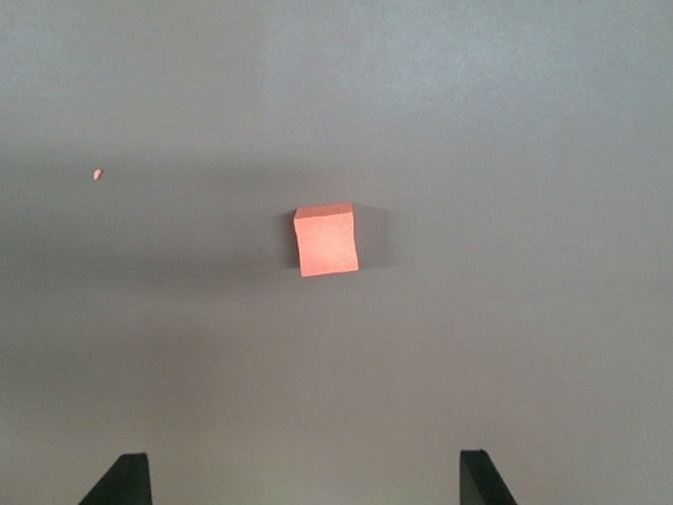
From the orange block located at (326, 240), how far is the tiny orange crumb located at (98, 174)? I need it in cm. Close to 27 centimetres.
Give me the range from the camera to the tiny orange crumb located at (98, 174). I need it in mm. Depth: 593 millimetres.
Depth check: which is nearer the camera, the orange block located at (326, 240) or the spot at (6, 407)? It's the orange block located at (326, 240).
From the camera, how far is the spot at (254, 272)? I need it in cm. Close to 62 centimetres.
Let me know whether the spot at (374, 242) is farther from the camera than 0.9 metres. No.
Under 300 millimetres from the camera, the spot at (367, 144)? No.
